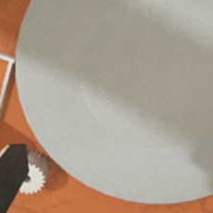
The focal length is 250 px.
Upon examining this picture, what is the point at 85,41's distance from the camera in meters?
0.213

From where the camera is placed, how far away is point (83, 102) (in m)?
0.236

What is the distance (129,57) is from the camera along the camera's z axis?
215 mm

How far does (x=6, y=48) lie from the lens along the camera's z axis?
227 millimetres

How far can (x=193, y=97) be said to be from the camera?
0.225 m

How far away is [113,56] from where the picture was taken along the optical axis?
216 mm

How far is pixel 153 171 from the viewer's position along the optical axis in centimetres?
25.1
